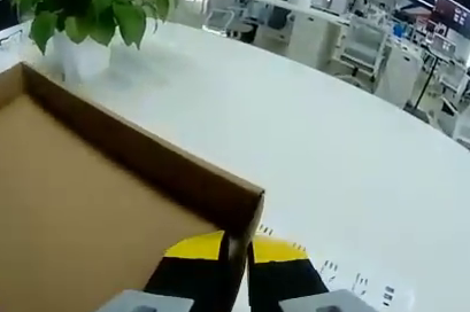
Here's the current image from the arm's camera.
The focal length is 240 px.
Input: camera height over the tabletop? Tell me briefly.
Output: The camera is at 22.5 centimeters.
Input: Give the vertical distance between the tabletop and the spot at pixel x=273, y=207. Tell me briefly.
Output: Its height is 0.0 centimeters.
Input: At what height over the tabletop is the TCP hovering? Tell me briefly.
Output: I'd estimate 10.9 centimeters.
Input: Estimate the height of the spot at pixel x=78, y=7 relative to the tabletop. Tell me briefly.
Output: It's 17.1 centimeters up.
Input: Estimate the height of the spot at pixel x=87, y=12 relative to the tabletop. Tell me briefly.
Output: Its height is 15.9 centimeters.
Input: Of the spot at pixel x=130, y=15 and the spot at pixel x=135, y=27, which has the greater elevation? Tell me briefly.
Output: The spot at pixel x=130, y=15 is higher.
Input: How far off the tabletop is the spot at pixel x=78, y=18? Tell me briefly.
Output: Its height is 15.1 centimeters.
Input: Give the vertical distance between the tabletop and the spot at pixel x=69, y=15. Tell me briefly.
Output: Its height is 15.8 centimeters.
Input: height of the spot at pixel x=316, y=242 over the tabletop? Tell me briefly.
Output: It's 0.0 centimeters up.
